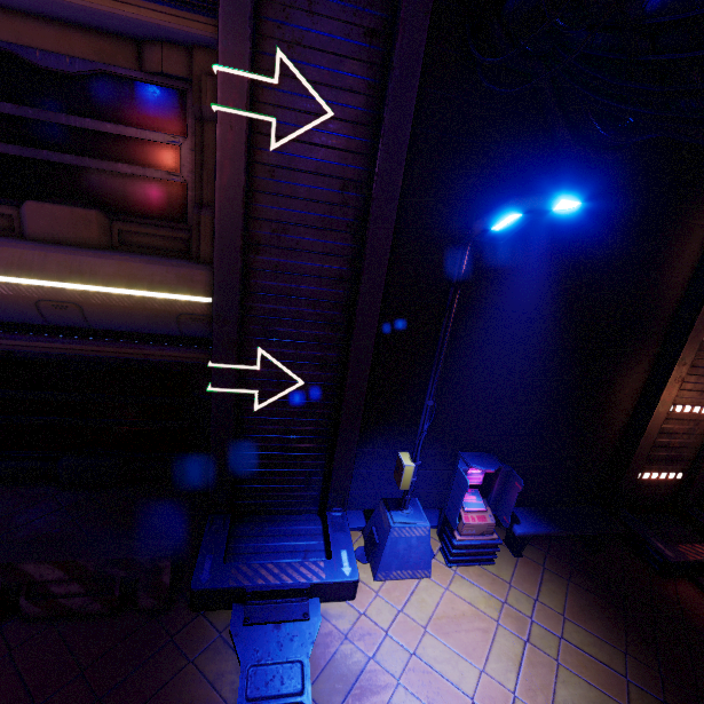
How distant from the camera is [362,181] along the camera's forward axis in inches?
211

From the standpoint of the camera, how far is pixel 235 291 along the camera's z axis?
5.35 metres

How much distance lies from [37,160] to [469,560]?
9.90 m

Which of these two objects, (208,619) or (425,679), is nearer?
(425,679)

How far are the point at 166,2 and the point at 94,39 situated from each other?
1.41 meters

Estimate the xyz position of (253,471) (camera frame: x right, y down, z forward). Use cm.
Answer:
(-179, 217, 665)

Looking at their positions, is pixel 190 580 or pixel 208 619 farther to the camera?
pixel 190 580

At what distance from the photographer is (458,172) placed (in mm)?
5702

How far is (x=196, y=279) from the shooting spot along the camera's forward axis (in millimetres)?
5670

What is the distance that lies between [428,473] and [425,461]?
1.03 feet

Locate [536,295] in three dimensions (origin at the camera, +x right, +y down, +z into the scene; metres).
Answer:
(3.36, -1.02, 6.65)

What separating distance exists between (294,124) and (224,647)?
282 inches

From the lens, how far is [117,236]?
240 inches

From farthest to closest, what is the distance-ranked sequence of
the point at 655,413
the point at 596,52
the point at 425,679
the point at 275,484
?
the point at 655,413, the point at 275,484, the point at 425,679, the point at 596,52

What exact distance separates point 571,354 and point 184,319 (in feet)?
23.5

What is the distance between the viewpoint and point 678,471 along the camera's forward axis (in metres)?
8.63

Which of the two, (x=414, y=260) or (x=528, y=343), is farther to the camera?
(x=528, y=343)

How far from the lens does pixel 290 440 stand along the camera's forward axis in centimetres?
657

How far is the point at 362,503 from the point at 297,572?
220 cm

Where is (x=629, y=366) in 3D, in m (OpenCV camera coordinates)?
(5.78, 0.32, 7.57)

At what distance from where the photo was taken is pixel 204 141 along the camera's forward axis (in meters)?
5.70

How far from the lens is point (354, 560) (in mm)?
6049

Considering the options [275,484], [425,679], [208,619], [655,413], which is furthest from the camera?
[655,413]
